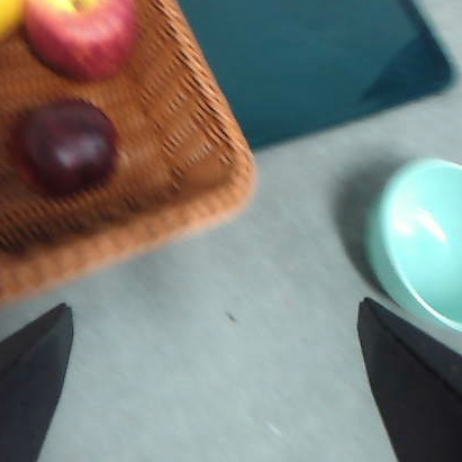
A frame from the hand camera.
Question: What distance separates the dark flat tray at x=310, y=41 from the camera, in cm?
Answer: 45.0

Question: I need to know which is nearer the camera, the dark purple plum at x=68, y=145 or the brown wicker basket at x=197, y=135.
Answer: dark purple plum

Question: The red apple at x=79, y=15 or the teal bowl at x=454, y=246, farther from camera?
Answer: teal bowl

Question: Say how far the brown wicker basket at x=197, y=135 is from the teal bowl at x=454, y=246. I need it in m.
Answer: 0.234

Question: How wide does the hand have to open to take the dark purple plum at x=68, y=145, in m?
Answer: 0.053

